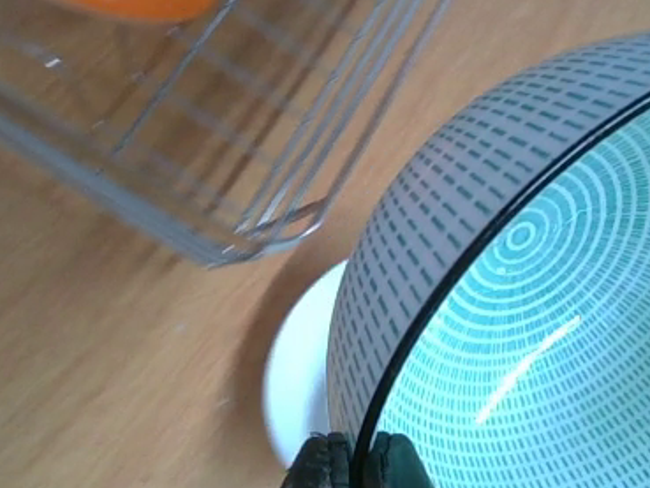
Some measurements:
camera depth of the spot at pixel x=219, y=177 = 0.338m
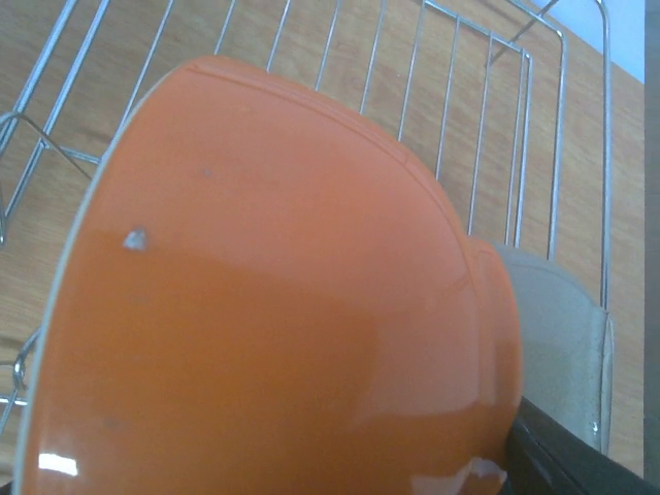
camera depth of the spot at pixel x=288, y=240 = 0.067m
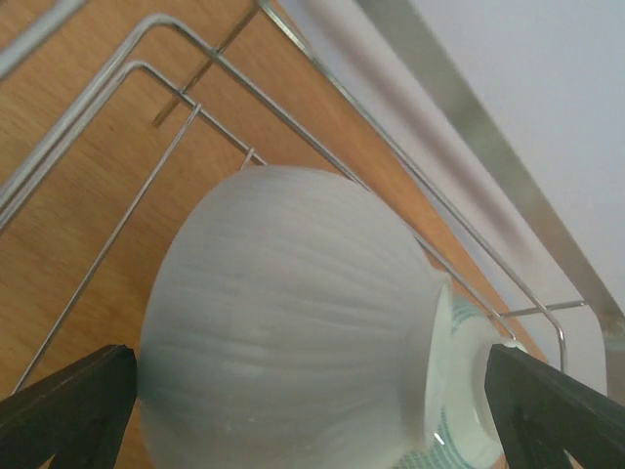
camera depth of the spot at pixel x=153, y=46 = 0.176m
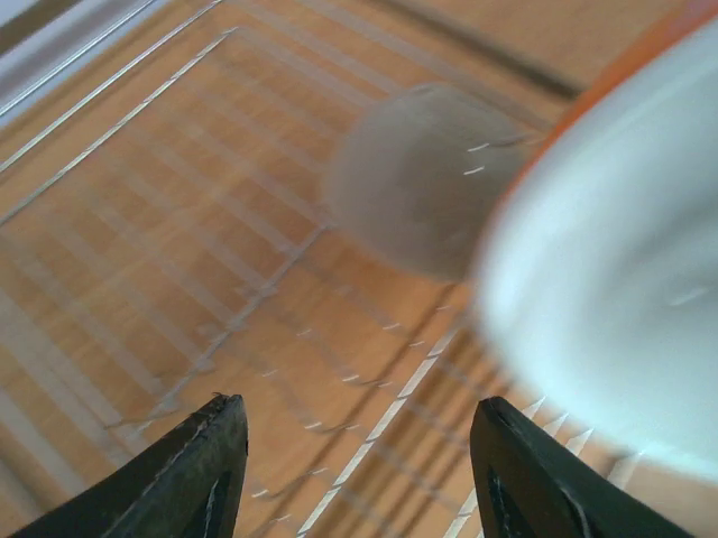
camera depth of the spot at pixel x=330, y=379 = 0.287m
